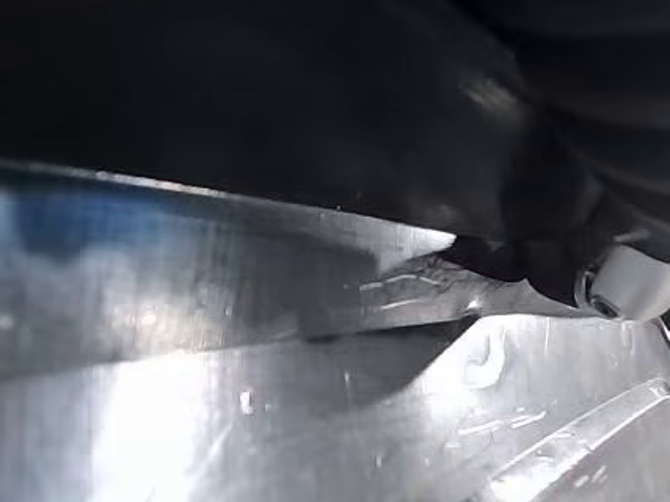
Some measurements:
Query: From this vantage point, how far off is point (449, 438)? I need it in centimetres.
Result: Around 11 cm.
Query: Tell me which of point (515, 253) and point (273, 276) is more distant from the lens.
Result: Point (515, 253) is further away.
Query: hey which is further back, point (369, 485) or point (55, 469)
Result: Farther: point (369, 485)
